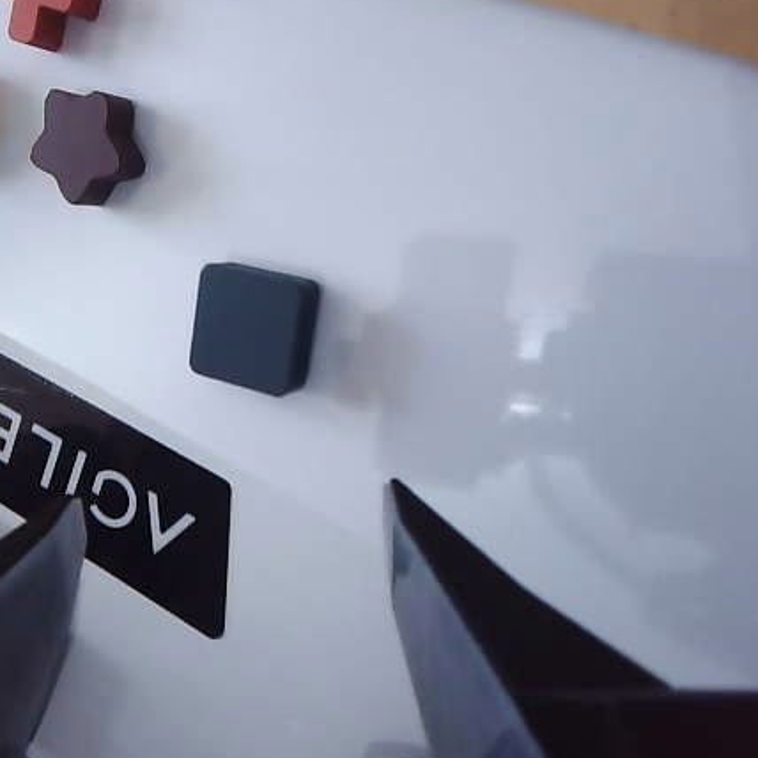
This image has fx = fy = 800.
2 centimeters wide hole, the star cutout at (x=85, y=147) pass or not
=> no
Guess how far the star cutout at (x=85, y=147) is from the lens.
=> around 23.6 centimeters
